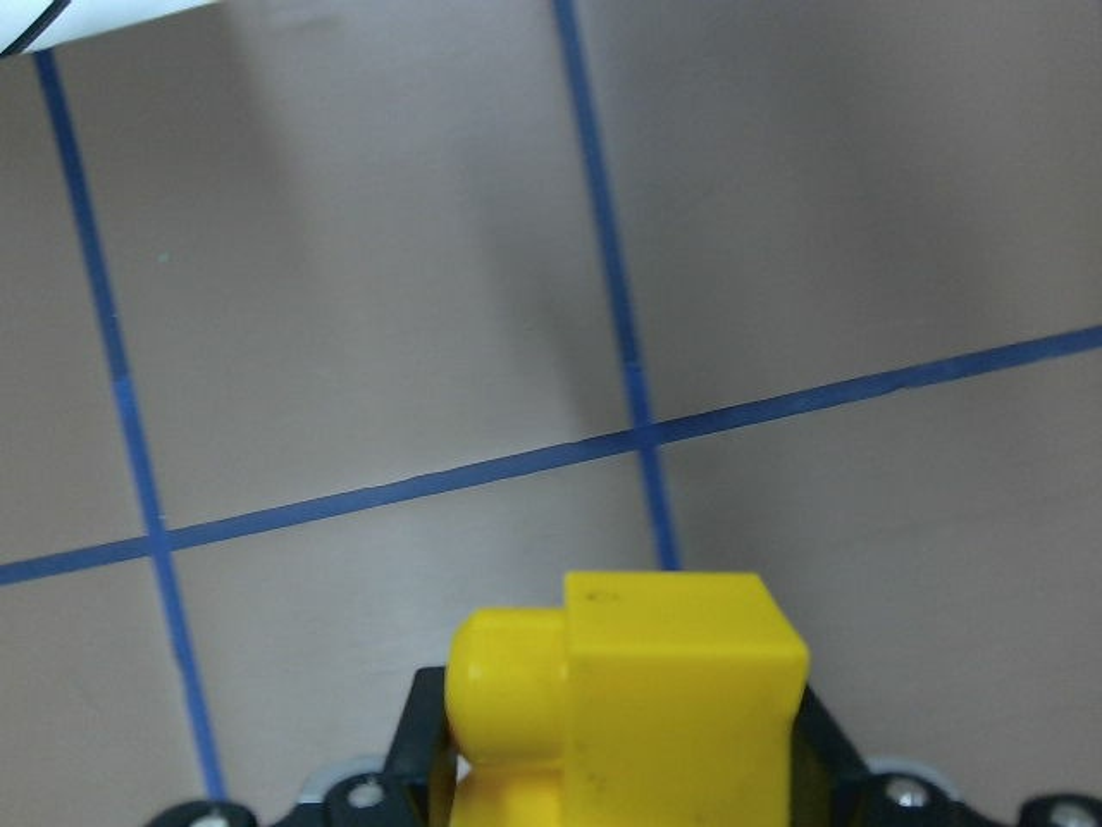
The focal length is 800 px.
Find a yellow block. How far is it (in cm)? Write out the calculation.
Pixel: (637, 705)
Endpoints: (446, 699), (798, 699)
Size in pixels = 798 − 446 = 352 px
Real size ≈ 5.9 cm
Depth = focal length × real size / size in pixels = 800 × 5.9 / 352 = 13.4 cm
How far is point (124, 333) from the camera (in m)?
0.387
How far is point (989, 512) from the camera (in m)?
0.378
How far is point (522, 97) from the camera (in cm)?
37.4
